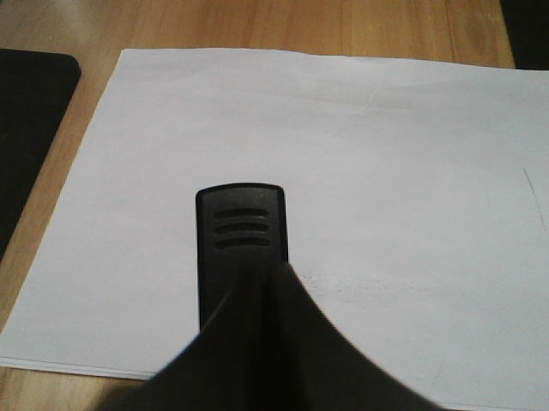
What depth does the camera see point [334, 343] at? 7.7 cm.
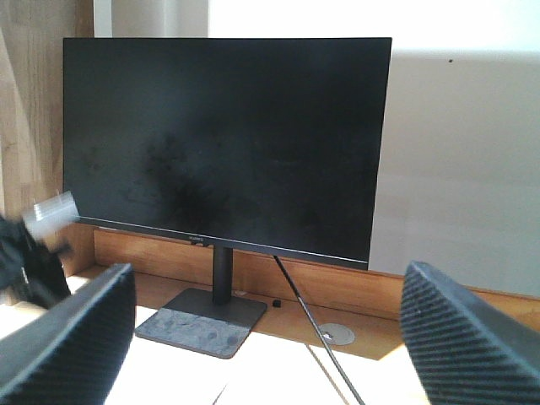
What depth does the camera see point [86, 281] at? 88.4 cm.
